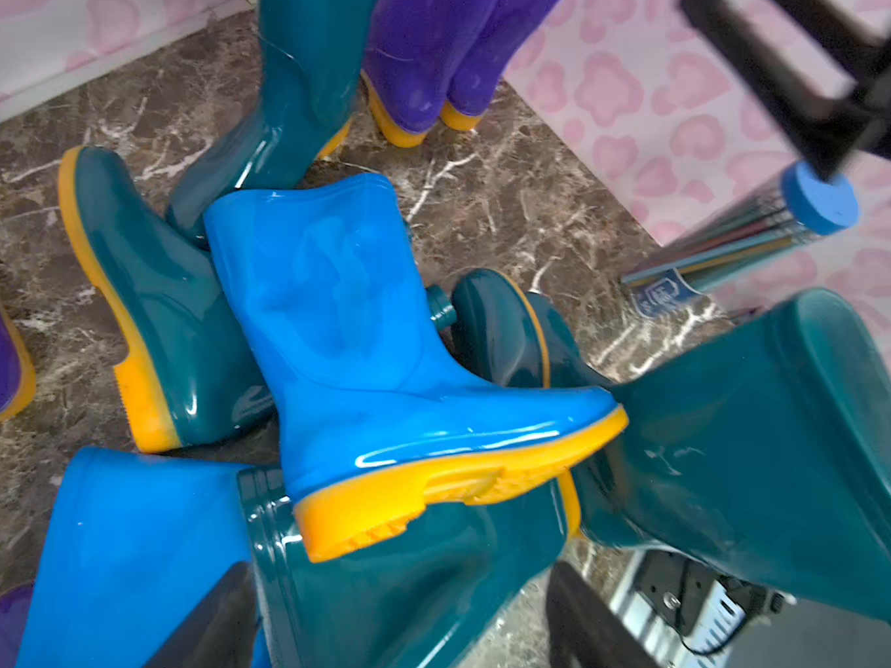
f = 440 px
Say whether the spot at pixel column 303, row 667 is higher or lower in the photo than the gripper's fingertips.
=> lower
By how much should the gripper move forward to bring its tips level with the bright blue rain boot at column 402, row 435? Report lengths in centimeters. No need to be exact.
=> 14 cm
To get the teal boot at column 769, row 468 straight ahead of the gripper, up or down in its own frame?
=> down
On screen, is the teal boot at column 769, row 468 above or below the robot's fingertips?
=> above
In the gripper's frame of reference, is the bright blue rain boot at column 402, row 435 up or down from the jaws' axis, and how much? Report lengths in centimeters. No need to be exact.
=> down: 8 cm
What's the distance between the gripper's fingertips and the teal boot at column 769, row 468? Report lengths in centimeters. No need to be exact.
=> 25 cm
